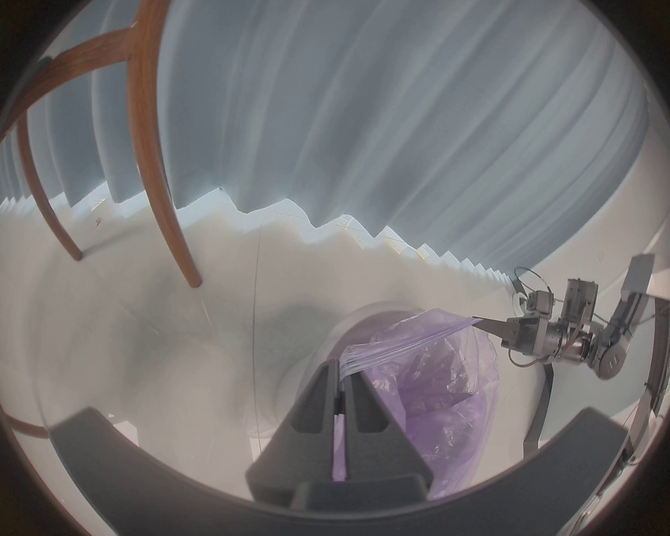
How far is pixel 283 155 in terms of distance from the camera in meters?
0.350

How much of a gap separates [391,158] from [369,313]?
0.452 metres

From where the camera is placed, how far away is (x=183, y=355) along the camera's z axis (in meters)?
0.237

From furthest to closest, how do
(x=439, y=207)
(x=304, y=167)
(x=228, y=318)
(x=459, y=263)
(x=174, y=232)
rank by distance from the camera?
(x=459, y=263) → (x=439, y=207) → (x=304, y=167) → (x=228, y=318) → (x=174, y=232)

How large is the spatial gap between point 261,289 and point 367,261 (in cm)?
32.8

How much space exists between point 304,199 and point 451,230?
57.6 centimetres

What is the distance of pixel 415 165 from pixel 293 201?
0.351 meters

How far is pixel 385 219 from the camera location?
1.780ft

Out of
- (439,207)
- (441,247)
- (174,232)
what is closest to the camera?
(174,232)

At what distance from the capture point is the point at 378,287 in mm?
520

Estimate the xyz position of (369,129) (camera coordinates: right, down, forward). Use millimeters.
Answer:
(64, -265, 286)

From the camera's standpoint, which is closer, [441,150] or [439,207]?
[441,150]

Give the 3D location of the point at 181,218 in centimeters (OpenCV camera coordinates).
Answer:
(-38.4, -12.5, 35.7)

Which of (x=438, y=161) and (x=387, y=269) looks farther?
(x=387, y=269)

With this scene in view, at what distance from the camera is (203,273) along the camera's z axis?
32.8 cm

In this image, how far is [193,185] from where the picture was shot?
326 mm

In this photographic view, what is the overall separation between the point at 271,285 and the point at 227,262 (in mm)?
113

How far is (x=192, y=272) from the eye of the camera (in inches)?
10.74

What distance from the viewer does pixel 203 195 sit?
1.236 ft

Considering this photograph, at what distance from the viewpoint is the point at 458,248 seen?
30.48 inches

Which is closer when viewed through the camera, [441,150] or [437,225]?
[441,150]

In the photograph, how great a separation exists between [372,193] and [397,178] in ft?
0.288

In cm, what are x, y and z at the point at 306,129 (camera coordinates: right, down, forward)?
(-6.3, -30.6, 33.4)
